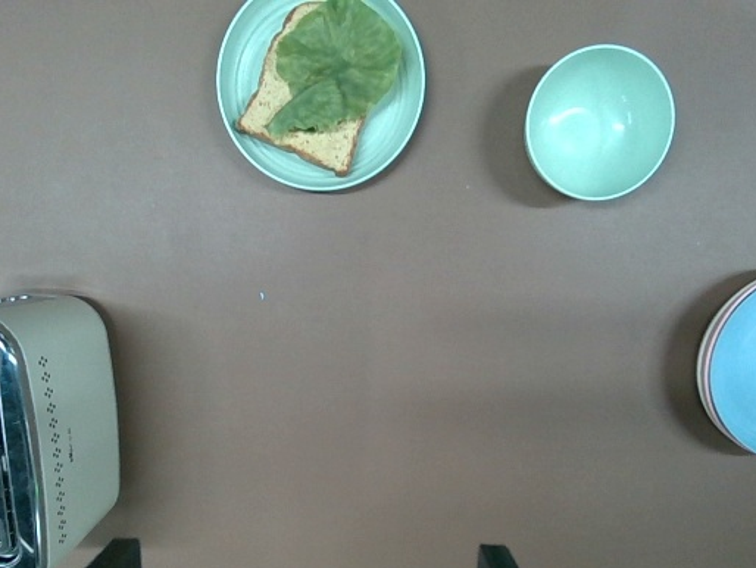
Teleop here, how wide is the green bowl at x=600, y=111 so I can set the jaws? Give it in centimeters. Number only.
13.4
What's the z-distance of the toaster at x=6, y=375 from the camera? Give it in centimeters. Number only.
43.7
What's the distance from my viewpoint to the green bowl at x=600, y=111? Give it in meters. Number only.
0.546
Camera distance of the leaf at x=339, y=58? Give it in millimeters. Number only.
528
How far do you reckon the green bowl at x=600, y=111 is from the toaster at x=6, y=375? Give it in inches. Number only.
22.8
